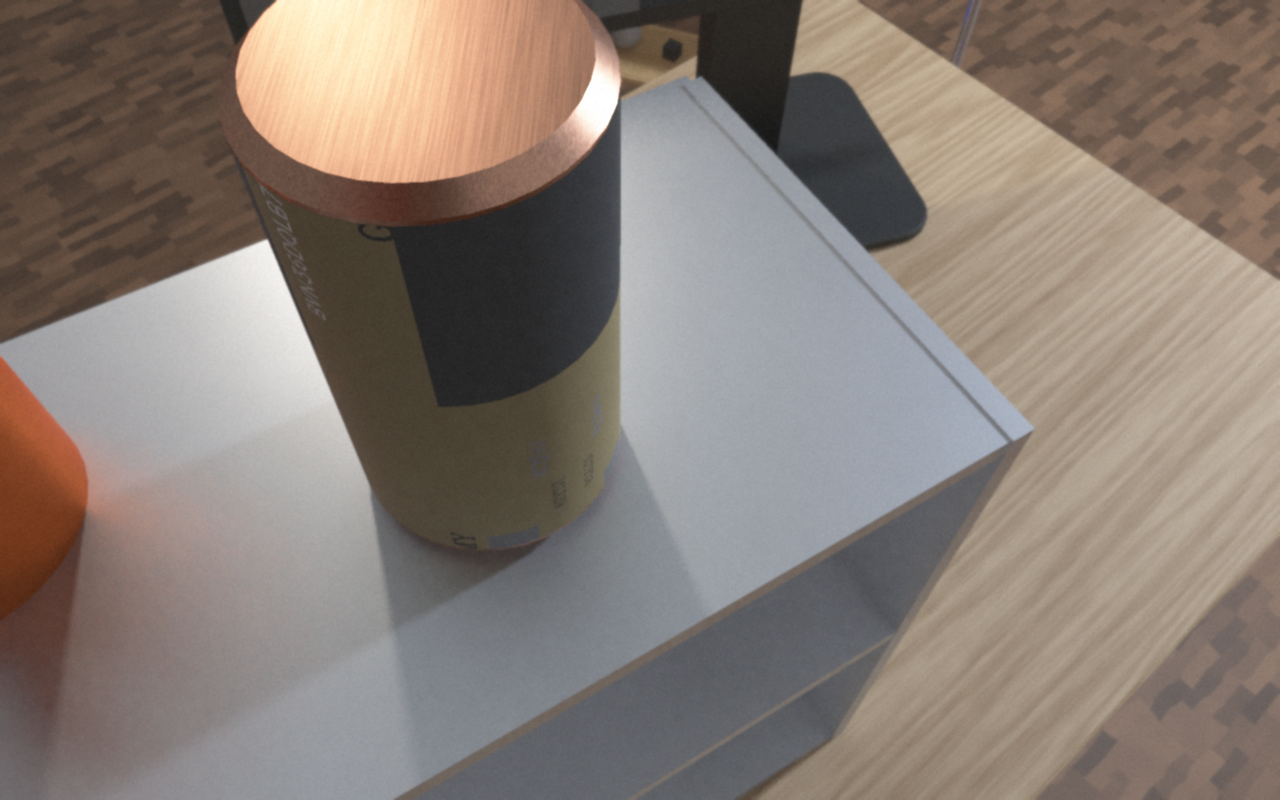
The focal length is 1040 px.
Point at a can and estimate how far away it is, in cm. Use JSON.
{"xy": [448, 244], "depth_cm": 15.9}
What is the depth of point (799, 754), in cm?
49.9
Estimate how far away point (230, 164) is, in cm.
167.2
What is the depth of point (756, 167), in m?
0.33
